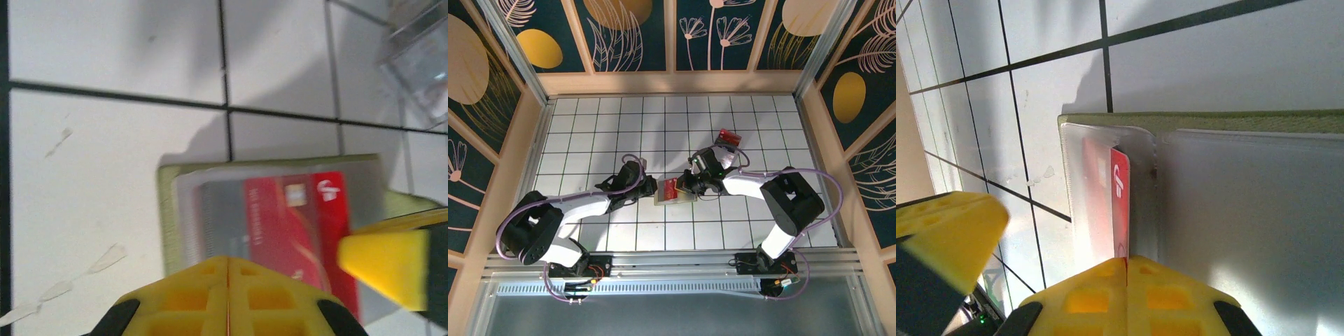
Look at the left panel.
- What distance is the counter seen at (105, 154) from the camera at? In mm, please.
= 119
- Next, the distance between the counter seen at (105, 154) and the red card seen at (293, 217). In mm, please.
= 94
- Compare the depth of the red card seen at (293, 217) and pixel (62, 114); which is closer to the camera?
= pixel (62, 114)
